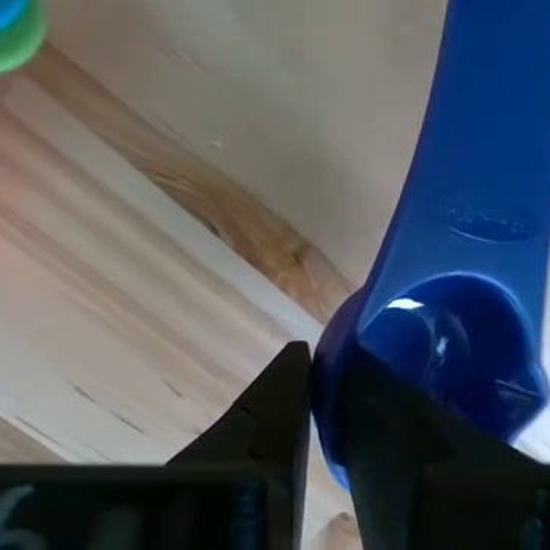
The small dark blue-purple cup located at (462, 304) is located 1.4 inches from the end effector's fingertips.
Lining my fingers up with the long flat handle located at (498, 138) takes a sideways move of 1.6 inches right.
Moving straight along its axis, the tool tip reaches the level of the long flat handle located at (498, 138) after 0.9 inches.
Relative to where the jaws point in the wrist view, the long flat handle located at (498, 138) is 1.9 inches up.
